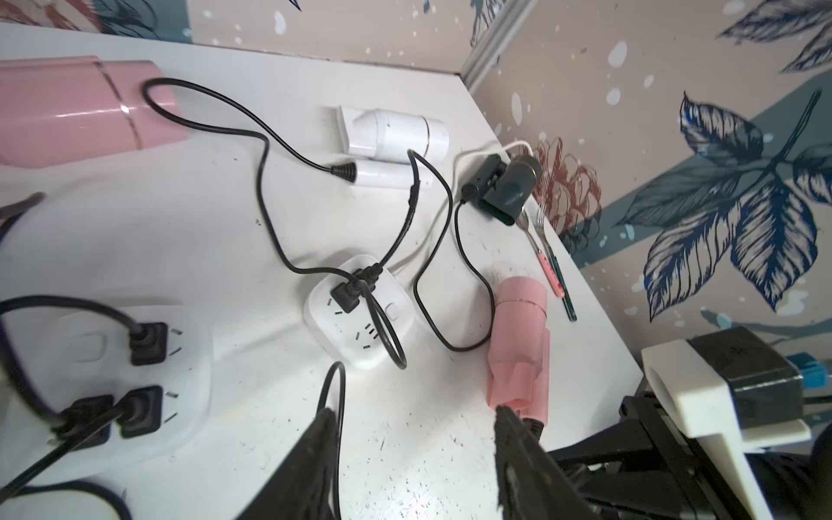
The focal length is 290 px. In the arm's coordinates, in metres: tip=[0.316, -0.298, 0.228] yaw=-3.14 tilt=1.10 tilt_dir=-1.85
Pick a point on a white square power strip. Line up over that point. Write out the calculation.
White square power strip: at (345, 333)
Spot straight below the gripper: (297, 437)
Error right in the picture ≈ 0.023 m
Error up in the picture ≈ 0.081 m
Picture right, in the arm's axes = (cos(yaw), sin(yaw)) = (cos(-3.14), sin(-3.14)) = (-1.000, -0.002)
Picture up, in the arm's axes = (-sin(yaw), cos(yaw)) = (0.002, -1.000)
Move = error right * picture right + error up * picture up = 0.023 * (-1.000, -0.002) + 0.081 * (0.002, -1.000) = (-0.023, -0.081) m
New position = tip + move = (0.316, -0.298) + (-0.023, -0.081) = (0.293, -0.379) m
Length of the move = sqrt((-0.023)^2 + (-0.081)^2) = 0.084 m
Lined up already (within 0.02 m)? 0.084 >= 0.02, so no
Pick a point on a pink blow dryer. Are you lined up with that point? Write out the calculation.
Pink blow dryer: at (518, 349)
Spot straight below the gripper: (297, 437)
Error right in the picture ≈ 0.223 m
Error up in the picture ≈ 0.086 m
Picture right, in the arm's axes = (cos(yaw), sin(yaw)) = (cos(-3.14), sin(-3.14)) = (-1.000, -0.002)
Picture up, in the arm's axes = (-sin(yaw), cos(yaw)) = (0.002, -1.000)
Move = error right * picture right + error up * picture up = 0.223 * (-1.000, -0.002) + 0.086 * (0.002, -1.000) = (-0.223, -0.086) m
New position = tip + move = (0.316, -0.298) + (-0.223, -0.086) = (0.093, -0.384) m
Length of the move = sqrt((-0.223)^2 + (-0.086)^2) = 0.239 m
Lined up (within 0.02 m)? 0.239 >= 0.02, so no
